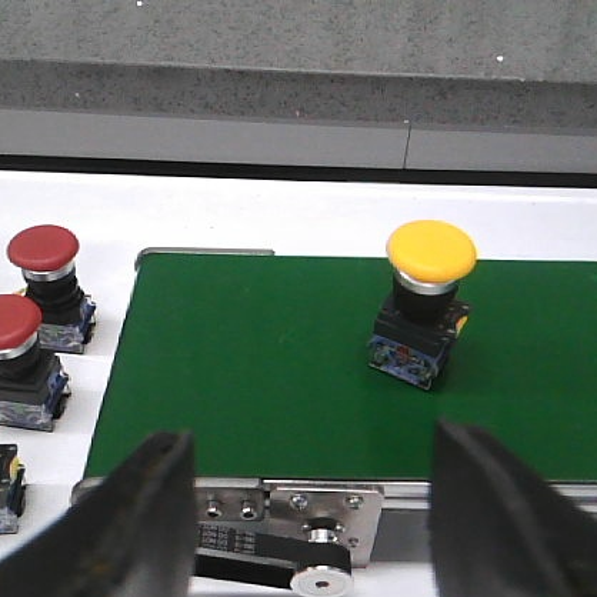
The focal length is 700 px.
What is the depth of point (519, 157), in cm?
57.4
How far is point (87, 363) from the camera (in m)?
0.43
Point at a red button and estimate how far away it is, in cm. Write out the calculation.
Pixel: (40, 249)
Endpoints: (7, 247), (77, 247)
Span in the image = 77 - 7 = 70 px
Physical span ≈ 3.7 cm
Depth = focal length · physical span / span in the image = 700 · 3.7 / 70 = 37.0 cm
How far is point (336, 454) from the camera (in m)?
0.31
